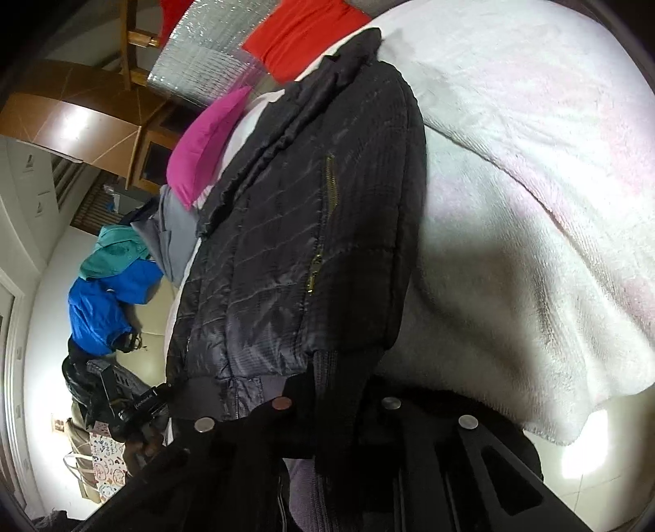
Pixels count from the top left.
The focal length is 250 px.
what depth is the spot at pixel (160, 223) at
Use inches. Roughly 32.1 inches.
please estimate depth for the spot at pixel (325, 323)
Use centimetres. 10.1 centimetres, roughly.
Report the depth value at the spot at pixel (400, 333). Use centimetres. Roughly 12.4 centimetres from the viewpoint.
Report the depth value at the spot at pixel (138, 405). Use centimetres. The depth is 25.1 centimetres.
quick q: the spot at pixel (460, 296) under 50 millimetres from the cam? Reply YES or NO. NO.
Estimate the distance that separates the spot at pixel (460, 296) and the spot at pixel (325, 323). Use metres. About 0.063 metres, straight-line.
